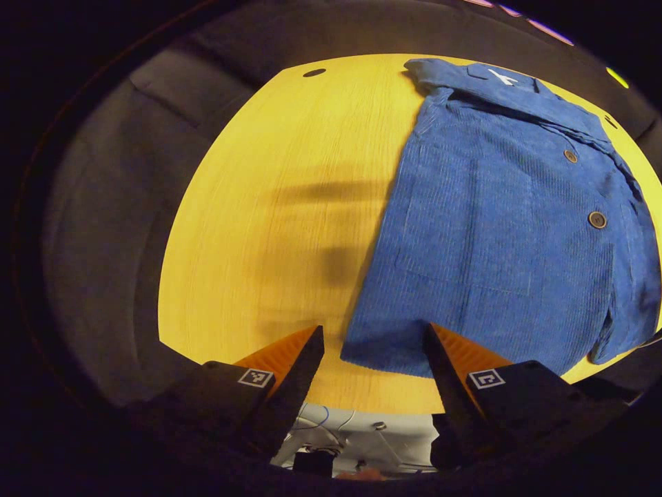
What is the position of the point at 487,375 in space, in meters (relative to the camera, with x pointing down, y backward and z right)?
(0.060, -0.058, 0.061)

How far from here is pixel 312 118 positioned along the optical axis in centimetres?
25.1

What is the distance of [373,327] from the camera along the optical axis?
0.485ft

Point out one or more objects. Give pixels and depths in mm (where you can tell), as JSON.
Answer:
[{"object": "yellow wooden table", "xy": [276, 207], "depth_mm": 214}, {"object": "blue buttoned shirt", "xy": [505, 221]}]

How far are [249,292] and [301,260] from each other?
6.4 cm

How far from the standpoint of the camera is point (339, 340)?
0.525ft

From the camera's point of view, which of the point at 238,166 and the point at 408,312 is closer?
the point at 408,312

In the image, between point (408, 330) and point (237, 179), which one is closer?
point (408, 330)

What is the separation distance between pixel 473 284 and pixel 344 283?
9.9 cm

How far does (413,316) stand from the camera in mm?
141

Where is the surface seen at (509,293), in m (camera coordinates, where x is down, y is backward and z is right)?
(0.038, -0.121, 0.131)

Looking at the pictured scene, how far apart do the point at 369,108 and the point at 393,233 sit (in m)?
0.199

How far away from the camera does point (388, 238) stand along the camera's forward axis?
0.165m

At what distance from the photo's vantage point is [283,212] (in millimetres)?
209

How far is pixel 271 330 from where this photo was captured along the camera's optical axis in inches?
7.09

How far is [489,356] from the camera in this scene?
3.04 inches

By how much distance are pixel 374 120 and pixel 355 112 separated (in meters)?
0.036

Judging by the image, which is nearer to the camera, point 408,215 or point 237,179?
point 408,215
